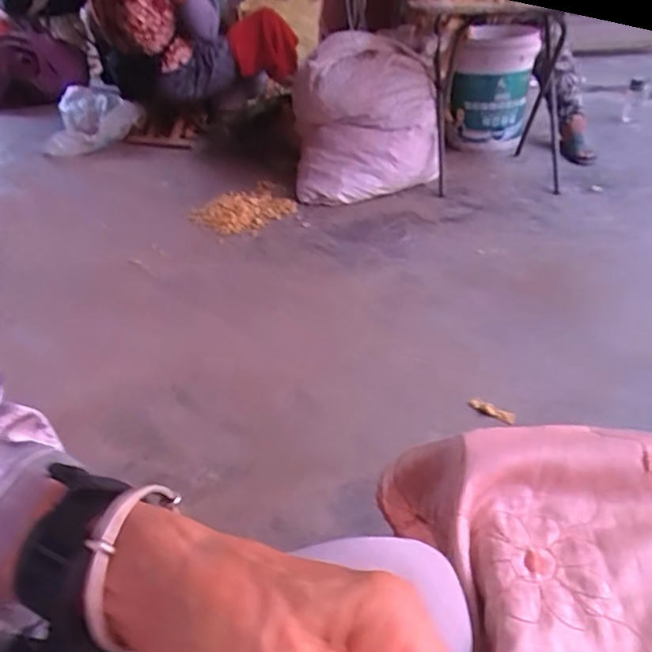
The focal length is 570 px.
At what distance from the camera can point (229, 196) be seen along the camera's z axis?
1.59 meters

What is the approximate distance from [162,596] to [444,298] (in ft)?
3.69

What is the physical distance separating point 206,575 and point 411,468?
27.0 centimetres

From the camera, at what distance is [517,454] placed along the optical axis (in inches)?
13.30

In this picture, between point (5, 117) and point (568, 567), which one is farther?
point (5, 117)

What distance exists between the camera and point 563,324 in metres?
1.20

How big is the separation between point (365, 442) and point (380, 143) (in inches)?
39.95

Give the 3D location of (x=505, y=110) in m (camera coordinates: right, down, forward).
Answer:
(0.637, -0.767, 2.035)

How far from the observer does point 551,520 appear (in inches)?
12.81

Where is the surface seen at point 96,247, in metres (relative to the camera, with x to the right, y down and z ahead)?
(-0.623, -0.213, 1.552)

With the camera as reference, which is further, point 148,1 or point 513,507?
point 148,1

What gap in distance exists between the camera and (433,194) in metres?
1.70

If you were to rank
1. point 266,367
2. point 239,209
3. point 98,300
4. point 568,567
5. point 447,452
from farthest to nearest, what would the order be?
point 239,209 > point 98,300 > point 266,367 > point 447,452 > point 568,567

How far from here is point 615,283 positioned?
49.47 inches

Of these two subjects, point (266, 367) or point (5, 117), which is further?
point (5, 117)

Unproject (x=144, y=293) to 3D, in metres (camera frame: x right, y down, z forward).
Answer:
(-0.400, -0.071, 1.260)

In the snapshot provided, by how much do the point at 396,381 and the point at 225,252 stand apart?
2.113 ft

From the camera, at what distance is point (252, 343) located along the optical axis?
3.736 ft

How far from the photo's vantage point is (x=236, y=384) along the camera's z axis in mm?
1024

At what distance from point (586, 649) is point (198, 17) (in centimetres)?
191.7

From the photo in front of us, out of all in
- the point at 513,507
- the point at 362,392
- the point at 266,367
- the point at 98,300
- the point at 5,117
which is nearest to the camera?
the point at 513,507

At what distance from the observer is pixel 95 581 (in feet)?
0.63

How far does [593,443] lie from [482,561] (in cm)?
9.8
